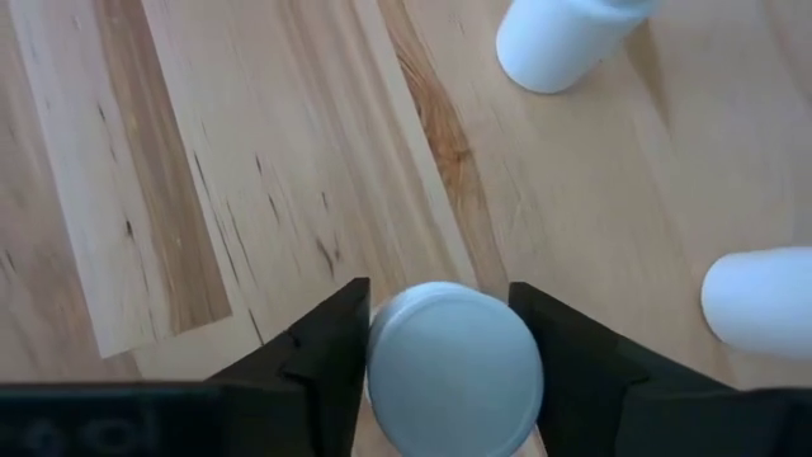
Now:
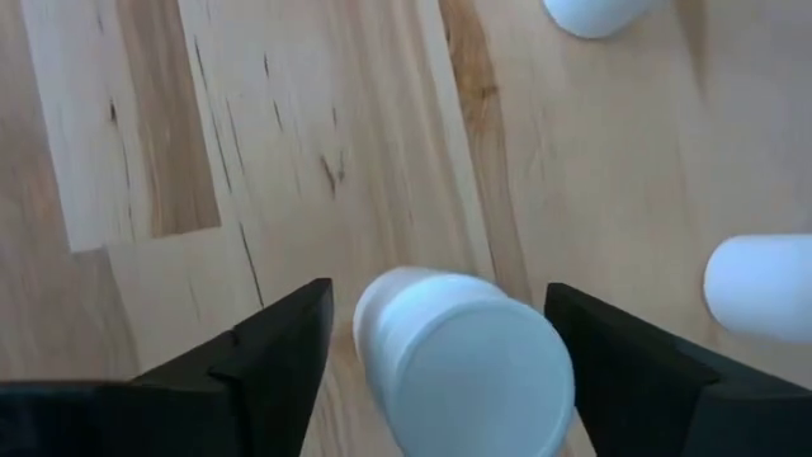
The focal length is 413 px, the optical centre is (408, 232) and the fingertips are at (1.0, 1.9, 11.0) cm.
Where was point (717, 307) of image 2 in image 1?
[718, 326]
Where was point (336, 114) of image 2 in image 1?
[326, 199]
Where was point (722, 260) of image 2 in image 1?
[717, 278]
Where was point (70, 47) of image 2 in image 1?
[89, 178]
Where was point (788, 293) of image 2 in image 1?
[782, 307]
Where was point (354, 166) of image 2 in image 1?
[348, 244]
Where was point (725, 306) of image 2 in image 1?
[726, 324]
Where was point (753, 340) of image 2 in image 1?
[759, 359]
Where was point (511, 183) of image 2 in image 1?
[498, 238]
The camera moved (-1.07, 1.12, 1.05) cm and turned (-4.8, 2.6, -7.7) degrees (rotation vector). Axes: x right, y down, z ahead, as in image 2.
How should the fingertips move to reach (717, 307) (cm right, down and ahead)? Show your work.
Match in image 1: (718, 326)
Lens distortion: small
Corrected for the turn = (718, 326) rotated by (4.8, -2.6, 7.7) degrees = (672, 325)
Parallax in x = 672 - 717 = -45 px
Pixels from centre = 672 - 408 = 264 px
Depth = (focal length * move right - pixels from centre * move ahead) / parallax = (413 * (-1.07) - 264 * 1.05) / (-45) = (-441.91 - 277.2) / (-45) = -719.11 / (-45) = 16.0 cm
Right of the camera: about 12.1 cm
Down from the camera: about 3.0 cm
Offset = (right, down, depth) - fingertips = (12.1, 3.0, 16.0) - (1.0, 1.9, 11.0) = (11.1, 1.1, 5.0) cm
Between the fingers? no
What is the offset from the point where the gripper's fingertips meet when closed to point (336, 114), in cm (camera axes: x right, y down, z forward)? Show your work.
Match in image 1: (326, 199)
Lens distortion: small
Corrected for the turn = (326, 199) rotated by (4.8, -2.6, 7.7) degrees = (313, 151)
Parallax in y = 151 - 114 = 37 px
Pixels from centre = 151 - 232 = -81 px
Depth = (focal length * move down - pixels from centre * move ahead) / parallax = (413 * 1.12 - (-81) * 1.05) / 37 = (462.56 - (-85.05)) / 37 = 547.61 / 37 = 14.8 cm
Right of the camera = (x - centre x) * depth / focal length = (336 - 408) * 14.8 / 413 = -2.6 cm
Down from the camera = (y - centre y) * depth / focal length = (114 - 232) * 14.8 / 413 = -4.2 cm
Offset = (right, down, depth) - fingertips = (-2.6, -4.2, 14.8) - (1.0, 1.9, 11.0) = (-3.6, -6.1, 3.8) cm
Between the fingers? no
